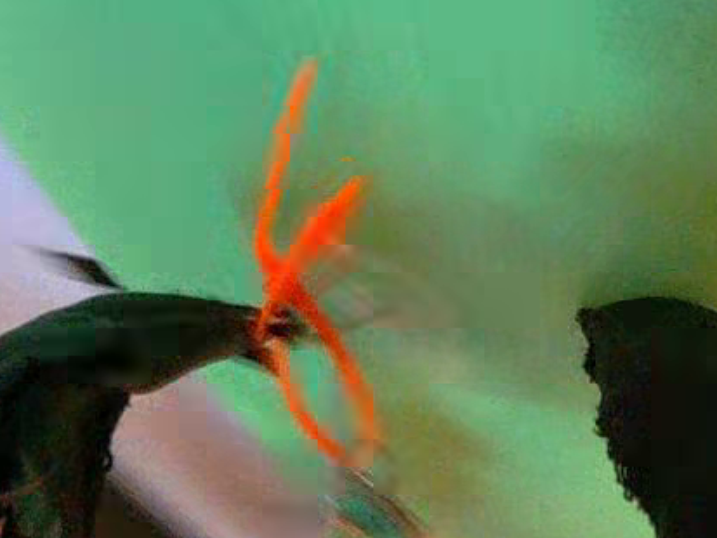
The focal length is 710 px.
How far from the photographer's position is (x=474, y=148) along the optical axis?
90mm

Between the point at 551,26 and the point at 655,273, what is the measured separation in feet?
0.127

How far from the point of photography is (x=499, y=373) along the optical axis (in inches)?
4.98

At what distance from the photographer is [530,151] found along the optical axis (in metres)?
0.087

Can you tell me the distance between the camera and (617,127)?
0.263ft

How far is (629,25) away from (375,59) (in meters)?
0.029

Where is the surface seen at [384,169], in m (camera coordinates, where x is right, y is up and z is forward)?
(0.003, 0.014, 0.098)

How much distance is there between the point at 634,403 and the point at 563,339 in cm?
2.3

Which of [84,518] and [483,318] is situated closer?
[84,518]

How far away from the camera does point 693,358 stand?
8.3 cm

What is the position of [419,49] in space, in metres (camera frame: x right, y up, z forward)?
(0.007, 0.026, 0.082)

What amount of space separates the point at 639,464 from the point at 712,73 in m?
0.046

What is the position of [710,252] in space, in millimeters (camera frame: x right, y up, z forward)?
(43, 2, 90)

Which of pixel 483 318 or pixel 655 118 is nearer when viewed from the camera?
pixel 655 118

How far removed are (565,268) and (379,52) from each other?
1.60 inches

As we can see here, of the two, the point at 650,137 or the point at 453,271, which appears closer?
the point at 650,137

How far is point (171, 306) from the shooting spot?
8.6cm

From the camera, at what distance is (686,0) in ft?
0.221

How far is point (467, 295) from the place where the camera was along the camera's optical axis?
4.43 inches

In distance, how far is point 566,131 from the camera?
0.083 m
